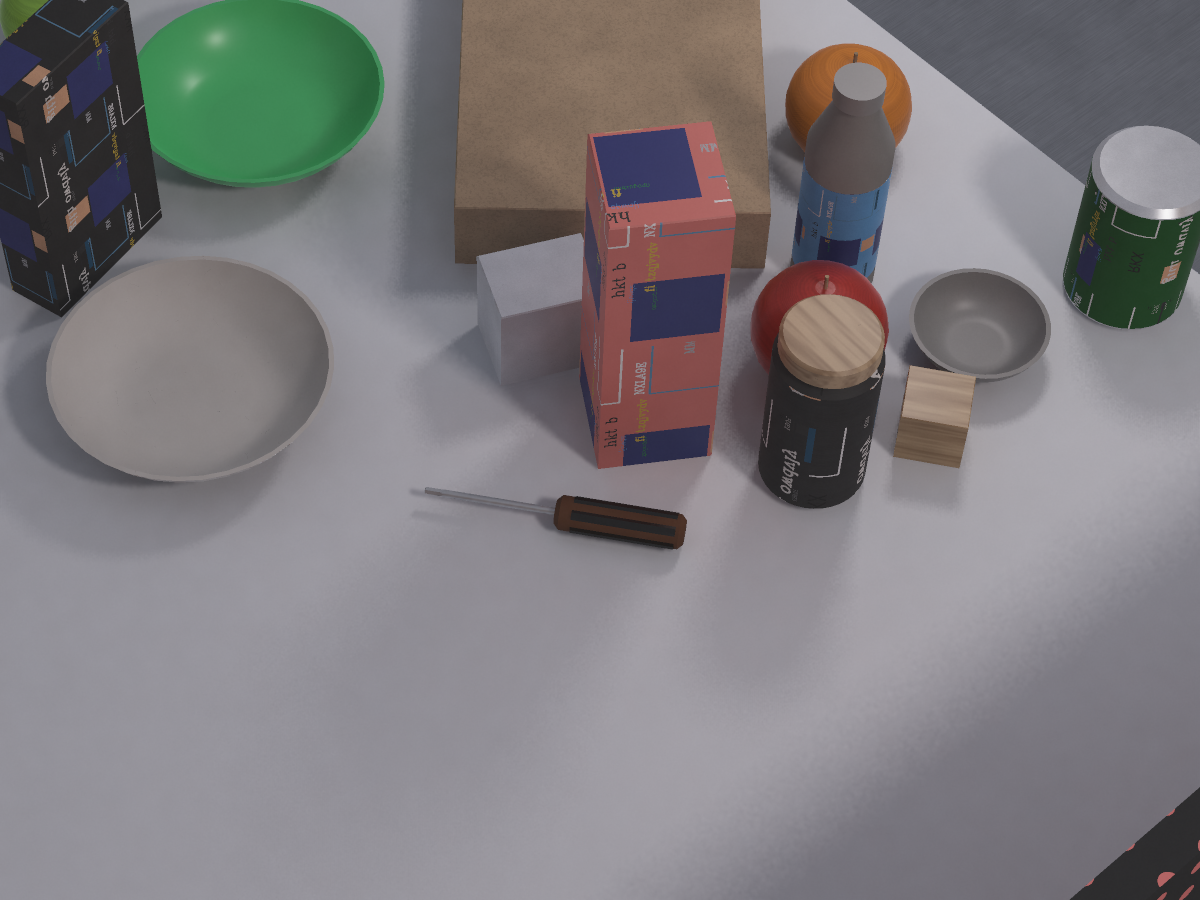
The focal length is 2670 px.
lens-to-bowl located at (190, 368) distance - 5.2 ft
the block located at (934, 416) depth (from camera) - 5.1 ft
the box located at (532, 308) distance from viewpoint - 5.1 ft
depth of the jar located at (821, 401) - 4.8 ft
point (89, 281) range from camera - 5.3 ft
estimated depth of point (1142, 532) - 5.1 ft
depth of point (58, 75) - 4.9 ft
